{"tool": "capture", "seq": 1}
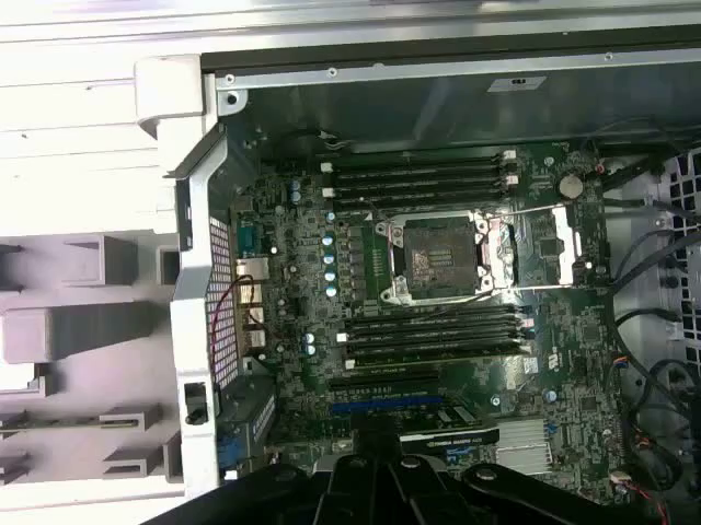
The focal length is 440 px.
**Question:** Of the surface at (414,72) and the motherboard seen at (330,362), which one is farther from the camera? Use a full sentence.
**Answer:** As for the motherboard seen at (330,362) and the surface at (414,72), the farther away is the motherboard seen at (330,362).

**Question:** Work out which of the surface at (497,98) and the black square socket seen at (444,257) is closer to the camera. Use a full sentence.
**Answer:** The surface at (497,98) and the black square socket seen at (444,257) differ in depth, and the closer of them is the surface at (497,98).

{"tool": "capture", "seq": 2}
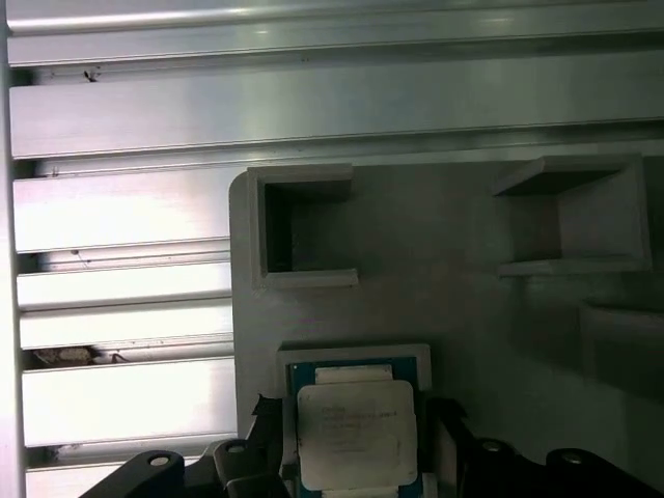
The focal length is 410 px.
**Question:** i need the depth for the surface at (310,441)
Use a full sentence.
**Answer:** The range from the camera to the surface at (310,441) is 14.8 cm.

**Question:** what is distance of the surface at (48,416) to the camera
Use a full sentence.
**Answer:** The distance between the lens and the surface at (48,416) is 16.7 cm.

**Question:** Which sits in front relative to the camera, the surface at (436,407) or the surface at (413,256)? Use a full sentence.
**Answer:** Of the two, the surface at (436,407) and the surface at (413,256), the one nearest the camera is the surface at (436,407).

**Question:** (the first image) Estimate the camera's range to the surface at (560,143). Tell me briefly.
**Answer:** The surface at (560,143) is at a depth of 36.6 cm.

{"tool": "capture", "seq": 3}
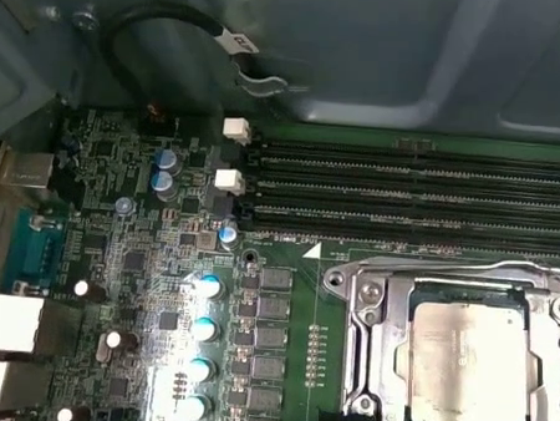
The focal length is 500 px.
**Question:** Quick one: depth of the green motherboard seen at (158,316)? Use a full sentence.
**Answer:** The distance from the camera to the green motherboard seen at (158,316) is 18.1 cm.

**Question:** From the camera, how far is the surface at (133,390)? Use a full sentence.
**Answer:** The surface at (133,390) has a depth from the camera of 17.3 cm.

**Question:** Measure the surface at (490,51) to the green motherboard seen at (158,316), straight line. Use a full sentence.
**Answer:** The surface at (490,51) and the green motherboard seen at (158,316) are 14.4 cm apart.

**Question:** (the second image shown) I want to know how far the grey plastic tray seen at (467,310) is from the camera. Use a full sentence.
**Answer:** The distance between the camera and the grey plastic tray seen at (467,310) comes out to 16.6 cm.

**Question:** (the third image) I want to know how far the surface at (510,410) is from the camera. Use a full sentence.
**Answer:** The distance between the lens and the surface at (510,410) is 15.6 cm.

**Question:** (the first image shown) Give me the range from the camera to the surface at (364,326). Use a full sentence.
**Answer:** The surface at (364,326) has a depth from the camera of 35.4 cm.

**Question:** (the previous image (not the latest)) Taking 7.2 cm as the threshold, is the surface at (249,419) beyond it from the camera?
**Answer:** Yes.

